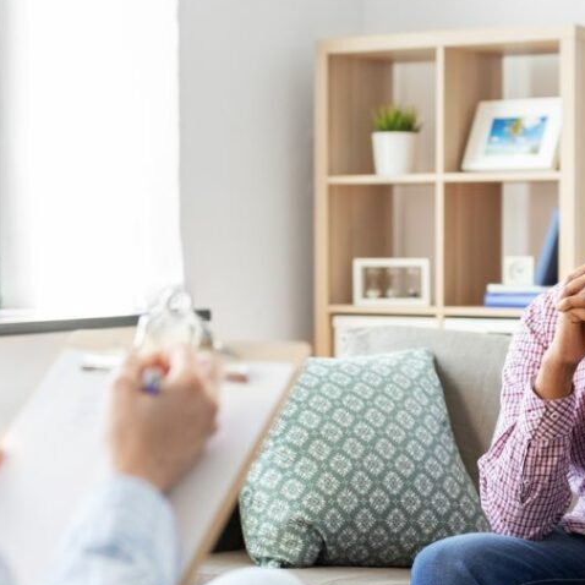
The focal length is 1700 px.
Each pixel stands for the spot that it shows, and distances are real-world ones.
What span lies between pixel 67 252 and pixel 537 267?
1274 mm

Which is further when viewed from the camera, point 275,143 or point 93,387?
point 275,143

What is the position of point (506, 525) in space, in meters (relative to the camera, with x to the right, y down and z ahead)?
(0.34, 0.38, 2.75)

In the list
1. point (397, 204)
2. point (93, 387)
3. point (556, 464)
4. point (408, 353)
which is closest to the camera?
point (93, 387)

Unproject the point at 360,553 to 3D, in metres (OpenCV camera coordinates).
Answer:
(0.12, 0.46, 3.00)

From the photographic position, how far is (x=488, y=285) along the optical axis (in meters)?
4.70

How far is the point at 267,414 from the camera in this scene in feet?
3.34

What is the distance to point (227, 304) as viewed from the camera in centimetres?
452

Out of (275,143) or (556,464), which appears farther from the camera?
(275,143)

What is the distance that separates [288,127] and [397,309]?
1.94 ft

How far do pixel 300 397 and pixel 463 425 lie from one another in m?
0.34

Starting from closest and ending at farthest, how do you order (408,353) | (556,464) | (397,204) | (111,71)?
(556,464), (408,353), (111,71), (397,204)

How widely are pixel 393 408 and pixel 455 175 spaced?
1645mm

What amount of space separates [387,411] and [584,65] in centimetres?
173

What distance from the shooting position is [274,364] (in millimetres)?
1057

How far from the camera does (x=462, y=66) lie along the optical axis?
4.69 meters

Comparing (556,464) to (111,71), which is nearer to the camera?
(556,464)

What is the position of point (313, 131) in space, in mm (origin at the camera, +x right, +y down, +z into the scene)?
(61, -461, 4907)

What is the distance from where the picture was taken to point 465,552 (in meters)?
2.63

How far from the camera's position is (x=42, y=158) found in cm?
429

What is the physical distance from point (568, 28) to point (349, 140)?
745 millimetres

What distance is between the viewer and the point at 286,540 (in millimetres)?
2995

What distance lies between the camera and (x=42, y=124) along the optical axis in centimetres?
428
